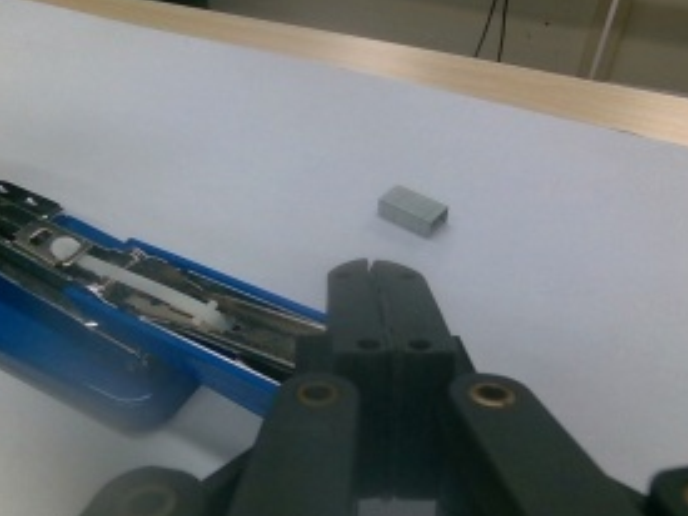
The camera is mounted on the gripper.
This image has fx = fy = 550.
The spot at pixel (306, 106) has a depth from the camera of 0.282 meters.
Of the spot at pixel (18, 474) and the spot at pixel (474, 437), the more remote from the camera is the spot at pixel (18, 474).
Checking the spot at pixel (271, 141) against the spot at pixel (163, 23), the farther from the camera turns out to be the spot at pixel (163, 23).
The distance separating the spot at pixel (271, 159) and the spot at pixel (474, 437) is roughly 0.202 meters.
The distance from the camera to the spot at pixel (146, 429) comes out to 0.144 meters.
